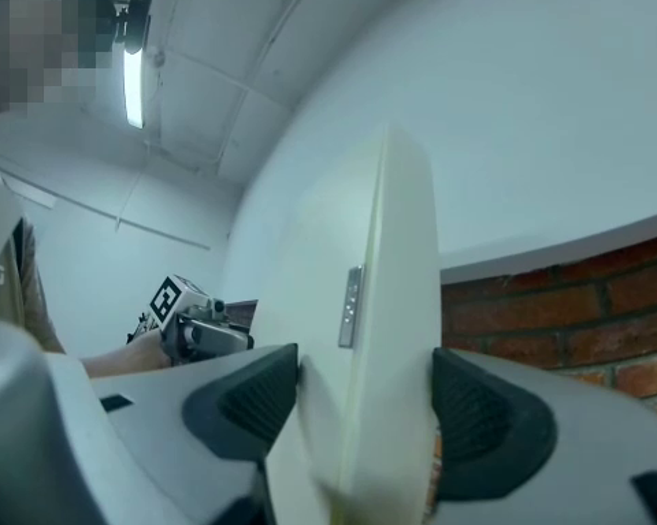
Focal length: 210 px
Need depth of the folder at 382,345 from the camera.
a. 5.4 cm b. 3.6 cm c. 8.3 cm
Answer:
c
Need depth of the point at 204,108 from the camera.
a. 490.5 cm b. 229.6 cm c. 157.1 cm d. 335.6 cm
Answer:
c
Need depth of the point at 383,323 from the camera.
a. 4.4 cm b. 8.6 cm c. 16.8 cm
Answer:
b
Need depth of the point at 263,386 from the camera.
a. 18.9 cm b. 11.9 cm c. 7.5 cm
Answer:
c
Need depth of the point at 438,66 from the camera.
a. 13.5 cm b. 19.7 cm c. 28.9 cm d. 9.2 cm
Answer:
c
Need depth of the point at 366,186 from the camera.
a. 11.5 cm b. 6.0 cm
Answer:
a
